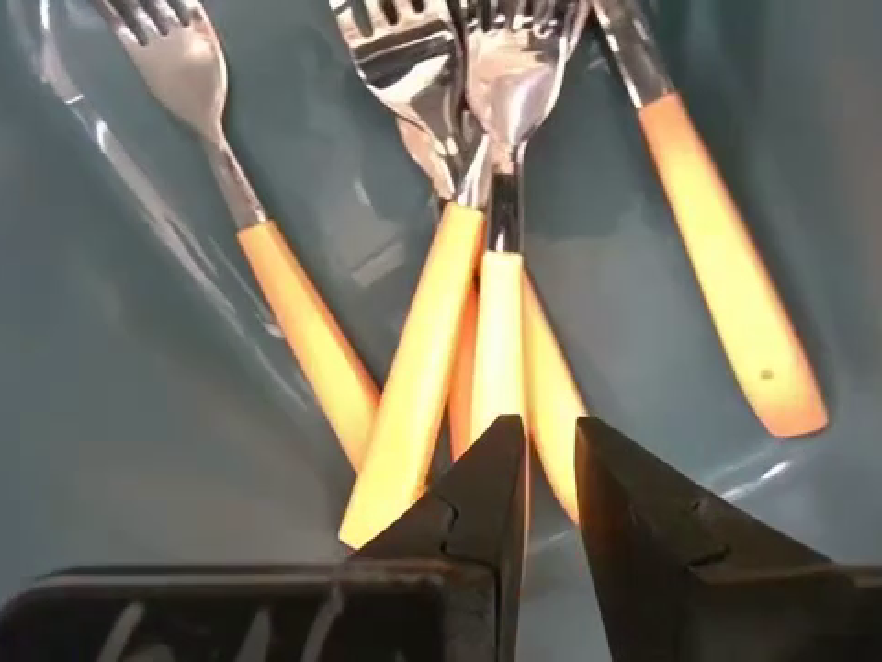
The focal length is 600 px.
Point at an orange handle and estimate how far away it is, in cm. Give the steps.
Position in the image: (757, 337)
Edge pixels: (701, 282), (758, 255)
Size in pixels = √((758 - 701)² + (282 - 255)²) = 63 px
True size ≈ 1.6 cm
Depth = focal length · true size / size in pixels = 600 · 1.6 / 63 = 15.2 cm
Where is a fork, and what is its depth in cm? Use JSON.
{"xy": [166, 34], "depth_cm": 14.6}
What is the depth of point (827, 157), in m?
0.15
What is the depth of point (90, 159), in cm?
16.3
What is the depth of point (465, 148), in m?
0.15
